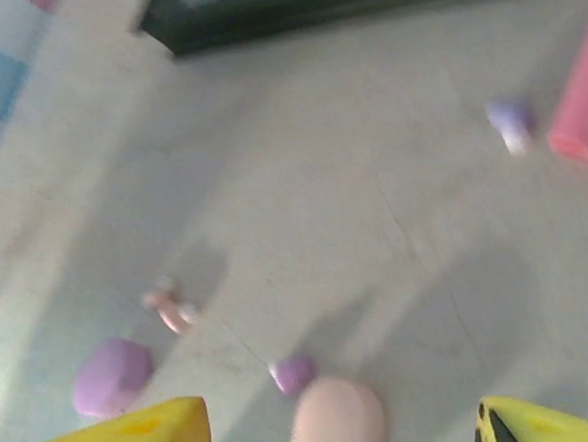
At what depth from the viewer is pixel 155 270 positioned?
41.5cm

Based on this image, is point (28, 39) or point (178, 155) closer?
point (178, 155)

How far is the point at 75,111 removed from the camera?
599 millimetres

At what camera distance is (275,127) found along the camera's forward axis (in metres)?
0.381

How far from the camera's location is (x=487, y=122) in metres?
0.275

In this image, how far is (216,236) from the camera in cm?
38.2

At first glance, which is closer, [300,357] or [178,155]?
[300,357]

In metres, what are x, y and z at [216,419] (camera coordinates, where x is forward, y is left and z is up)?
(0.327, 0.046, -0.118)

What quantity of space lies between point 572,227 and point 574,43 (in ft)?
0.316

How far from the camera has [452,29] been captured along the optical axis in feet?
1.017

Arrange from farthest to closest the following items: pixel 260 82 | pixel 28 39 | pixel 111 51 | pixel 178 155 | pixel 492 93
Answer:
pixel 28 39 → pixel 111 51 → pixel 178 155 → pixel 260 82 → pixel 492 93

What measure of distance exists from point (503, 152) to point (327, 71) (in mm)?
147

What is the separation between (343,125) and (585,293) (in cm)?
17.7

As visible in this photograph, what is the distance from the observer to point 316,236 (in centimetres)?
32.4

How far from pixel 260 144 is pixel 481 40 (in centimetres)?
16.3

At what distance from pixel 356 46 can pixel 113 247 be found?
257mm

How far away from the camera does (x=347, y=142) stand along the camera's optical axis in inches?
13.11

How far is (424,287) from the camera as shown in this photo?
0.268 meters

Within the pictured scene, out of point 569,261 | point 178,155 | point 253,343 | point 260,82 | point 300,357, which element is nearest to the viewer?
point 569,261

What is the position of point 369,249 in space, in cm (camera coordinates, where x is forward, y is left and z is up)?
(29.7, -4.2, -1.6)

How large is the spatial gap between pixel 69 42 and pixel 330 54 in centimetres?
44.3

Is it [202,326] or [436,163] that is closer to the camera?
[436,163]

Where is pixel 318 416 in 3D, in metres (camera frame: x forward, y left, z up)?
(0.254, -0.012, -0.091)
